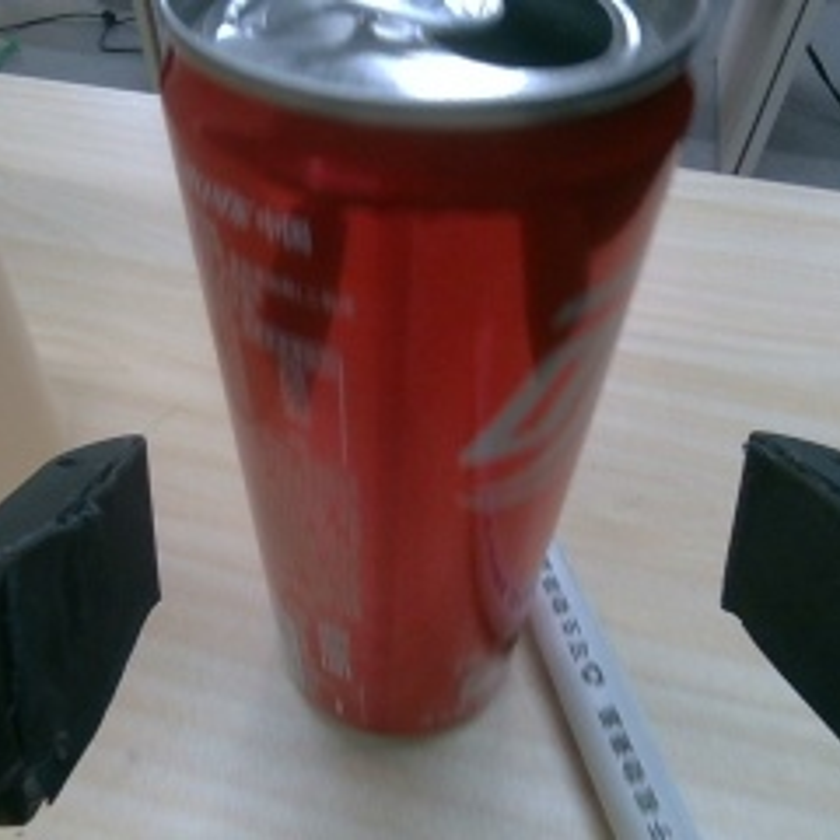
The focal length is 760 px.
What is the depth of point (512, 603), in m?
0.145
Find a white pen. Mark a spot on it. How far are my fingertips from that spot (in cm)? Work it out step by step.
Where the fingertips would meet: pixel (430, 464), depth ≈ 11.2 cm
White pen: pixel (635, 789), depth ≈ 15.4 cm
Forward = object depth - fingertip depth = 15.4 - 11.2 = 4.2 cm
Right of the fingertips ≈ 4.5 cm
Down from the fingertips ≈ 6.9 cm
Distance = sqrt(forward^2 + right^2 + down^2) = sqrt(4.2^2 + 4.5^2 + 6.9^2) = 9.2 cm
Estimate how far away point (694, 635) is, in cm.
18.7
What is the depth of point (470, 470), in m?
0.105
